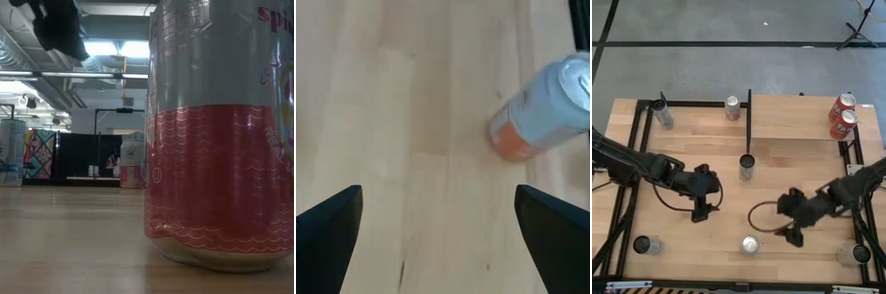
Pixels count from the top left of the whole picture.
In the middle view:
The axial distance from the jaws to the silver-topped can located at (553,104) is 109 mm.
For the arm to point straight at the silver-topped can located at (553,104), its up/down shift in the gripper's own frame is 19 mm up.
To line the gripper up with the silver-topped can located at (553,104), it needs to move 100 mm right.
